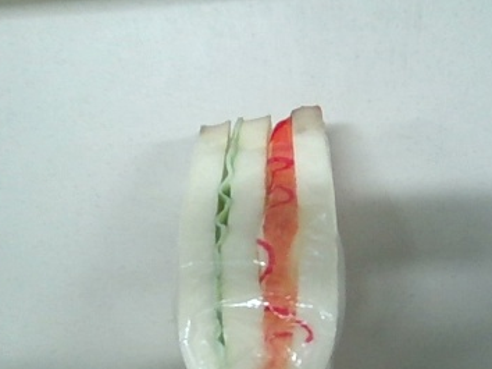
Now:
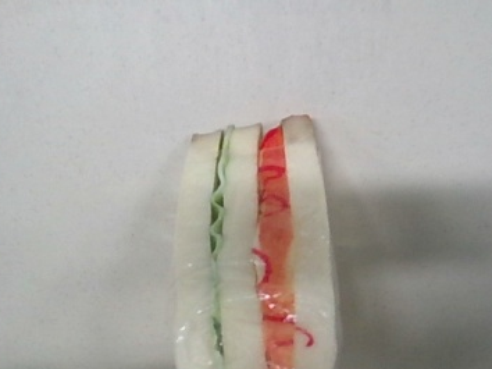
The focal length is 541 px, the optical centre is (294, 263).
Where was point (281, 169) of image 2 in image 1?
moved
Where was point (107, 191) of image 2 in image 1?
[162, 189]
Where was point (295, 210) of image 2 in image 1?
moved
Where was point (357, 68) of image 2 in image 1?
[391, 79]
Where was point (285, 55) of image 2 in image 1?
[326, 66]
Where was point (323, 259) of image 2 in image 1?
moved
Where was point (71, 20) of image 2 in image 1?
[135, 35]
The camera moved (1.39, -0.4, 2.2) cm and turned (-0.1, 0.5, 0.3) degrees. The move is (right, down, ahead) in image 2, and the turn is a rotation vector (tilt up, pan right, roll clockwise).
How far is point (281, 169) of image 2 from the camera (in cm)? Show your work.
Same point in image 1: it moved, so can't triangulate
Estimated depth ≈ 17.0 cm
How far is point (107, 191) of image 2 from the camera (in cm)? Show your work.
Same point in image 1: (162, 189)
Lens distortion: small
With the camera's turn undone = (162, 189) rotated by (0.1, -0.5, -0.3) degrees = (157, 189)
Parallax in x = 157 − 107 = 50 px
Pixels from centre = 157 − 294 = -137 px
Depth = (focal length × move right − pixels from centre × move ahead) ÷ parallax = (541 × 1.39 − (-137) × 2.2) ÷ 50 = (751.99 − (-301.4)) ÷ 50 = 1053.39 ÷ 50 = 21.1 cm
